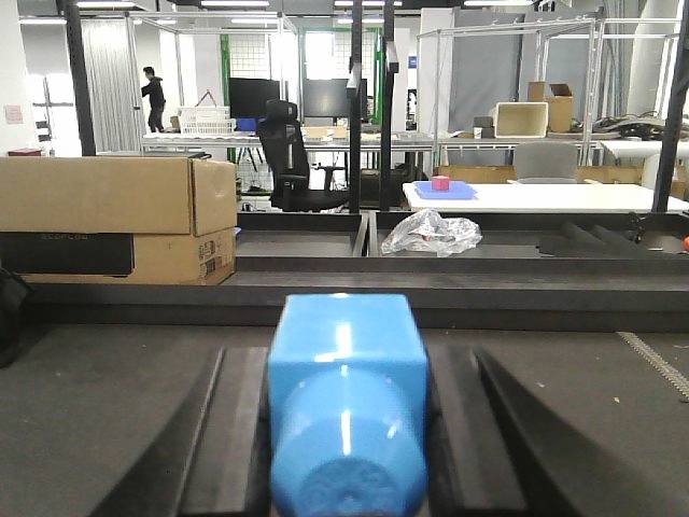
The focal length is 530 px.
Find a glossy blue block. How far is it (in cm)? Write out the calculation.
Pixel: (348, 363)
Edges: (270, 405), (424, 405)
Span in the image = 424 - 270 = 154 px
True span ~ 2.6 cm
Distance from the camera = focal length * true span / span in the image = 530 * 2.6 / 154 = 8.9 cm
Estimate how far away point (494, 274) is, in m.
1.13
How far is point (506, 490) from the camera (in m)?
0.07
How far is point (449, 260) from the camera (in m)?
1.14
